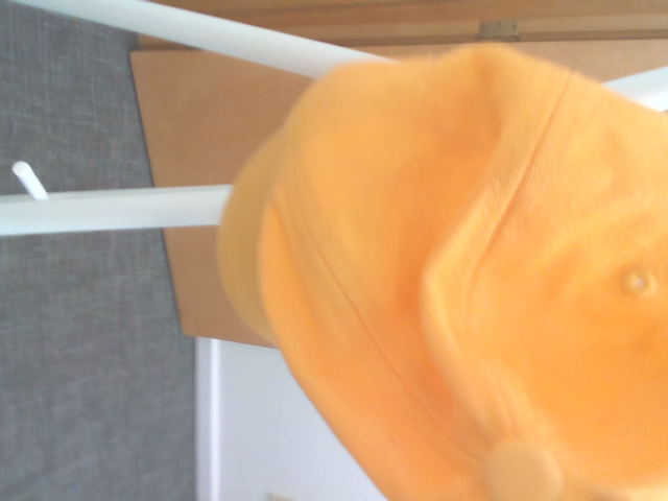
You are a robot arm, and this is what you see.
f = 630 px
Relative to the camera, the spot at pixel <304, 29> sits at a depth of 1795 millimeters.
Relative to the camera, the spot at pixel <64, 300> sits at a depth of 1883 millimeters.
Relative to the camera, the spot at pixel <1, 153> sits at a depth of 1665 millimeters.
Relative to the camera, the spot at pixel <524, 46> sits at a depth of 1580 millimeters.
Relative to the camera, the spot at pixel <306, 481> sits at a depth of 2437 millimeters.
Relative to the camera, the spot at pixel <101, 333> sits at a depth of 2041 millimeters.
